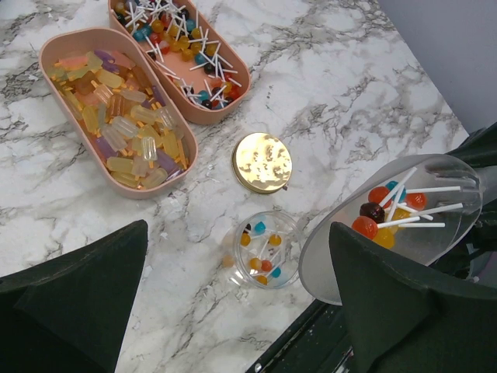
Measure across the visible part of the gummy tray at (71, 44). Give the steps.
Real size ≈ 10.4 cm
Edges: (77, 133), (158, 83)
Size in pixels = √((158 − 77)² + (133 − 83)²) = 95 px
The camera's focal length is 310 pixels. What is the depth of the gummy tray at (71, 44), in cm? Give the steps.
Depth = focal length × real size / size in pixels = 310 × 10.4 / 95 = 33.9 cm
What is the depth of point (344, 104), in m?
0.509
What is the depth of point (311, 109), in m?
0.476
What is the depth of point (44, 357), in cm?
7.5
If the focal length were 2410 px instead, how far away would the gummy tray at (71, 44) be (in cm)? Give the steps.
Depth = focal length × real size / size in pixels = 2410 × 10.4 / 95 = 263.8 cm
